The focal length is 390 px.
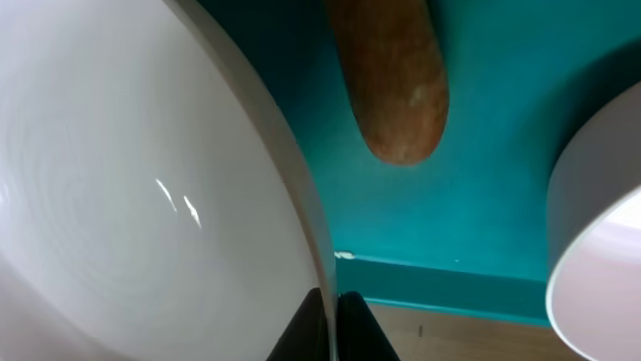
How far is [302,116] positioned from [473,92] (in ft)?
0.20

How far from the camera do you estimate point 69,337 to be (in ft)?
0.42

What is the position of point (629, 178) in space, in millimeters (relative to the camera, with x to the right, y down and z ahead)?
(73, 0, 88)

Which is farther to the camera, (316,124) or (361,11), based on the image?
(316,124)

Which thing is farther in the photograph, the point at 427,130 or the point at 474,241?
the point at 474,241

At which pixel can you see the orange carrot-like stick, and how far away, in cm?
(385, 60), 9.7 cm

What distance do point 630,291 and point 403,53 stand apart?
13.2cm

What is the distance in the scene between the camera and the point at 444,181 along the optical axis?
153 millimetres

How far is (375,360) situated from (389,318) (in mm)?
183

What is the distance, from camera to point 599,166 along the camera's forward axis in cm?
10.1

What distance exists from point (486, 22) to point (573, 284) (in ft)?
0.32

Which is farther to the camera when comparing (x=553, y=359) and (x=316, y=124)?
(x=553, y=359)

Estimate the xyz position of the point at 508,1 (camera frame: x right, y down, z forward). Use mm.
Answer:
(53, -50, 105)

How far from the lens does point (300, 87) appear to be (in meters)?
0.14

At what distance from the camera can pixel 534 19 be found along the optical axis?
0.11 metres

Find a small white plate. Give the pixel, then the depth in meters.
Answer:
(635, 252), 0.148 meters

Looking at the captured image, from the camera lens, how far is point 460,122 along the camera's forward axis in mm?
134

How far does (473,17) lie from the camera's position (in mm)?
110

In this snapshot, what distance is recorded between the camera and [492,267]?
7.12 inches
